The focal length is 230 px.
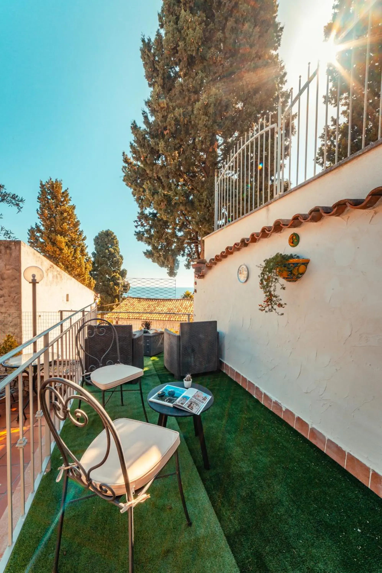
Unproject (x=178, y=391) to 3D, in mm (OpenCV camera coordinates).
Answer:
(-109, 931, 2078)

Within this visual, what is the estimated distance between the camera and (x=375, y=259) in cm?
163

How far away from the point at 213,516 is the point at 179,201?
21.9 feet

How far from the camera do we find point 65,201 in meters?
14.2

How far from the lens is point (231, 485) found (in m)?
1.67

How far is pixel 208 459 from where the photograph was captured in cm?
191

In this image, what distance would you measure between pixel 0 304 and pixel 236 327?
5.14 meters

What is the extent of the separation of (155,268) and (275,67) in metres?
6.80

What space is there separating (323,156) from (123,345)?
3257mm

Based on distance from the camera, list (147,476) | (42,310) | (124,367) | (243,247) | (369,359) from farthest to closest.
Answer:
1. (42,310)
2. (243,247)
3. (124,367)
4. (369,359)
5. (147,476)

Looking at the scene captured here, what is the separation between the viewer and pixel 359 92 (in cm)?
265

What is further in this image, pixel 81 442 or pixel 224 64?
pixel 224 64

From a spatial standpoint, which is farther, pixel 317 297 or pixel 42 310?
pixel 42 310

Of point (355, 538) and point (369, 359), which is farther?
point (369, 359)

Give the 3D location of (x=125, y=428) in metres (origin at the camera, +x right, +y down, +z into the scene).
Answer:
(-0.39, 0.85, 1.41)

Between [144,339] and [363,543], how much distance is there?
4.06m

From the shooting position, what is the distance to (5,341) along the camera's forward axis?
185 inches

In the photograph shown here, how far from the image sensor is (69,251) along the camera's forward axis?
13.6 meters

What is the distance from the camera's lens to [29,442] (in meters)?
3.10

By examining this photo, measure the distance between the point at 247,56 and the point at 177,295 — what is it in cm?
919

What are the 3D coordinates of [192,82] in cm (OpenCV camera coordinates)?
(5, -552, 634)

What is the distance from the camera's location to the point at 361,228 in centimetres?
173

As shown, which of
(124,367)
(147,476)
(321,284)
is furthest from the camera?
(124,367)
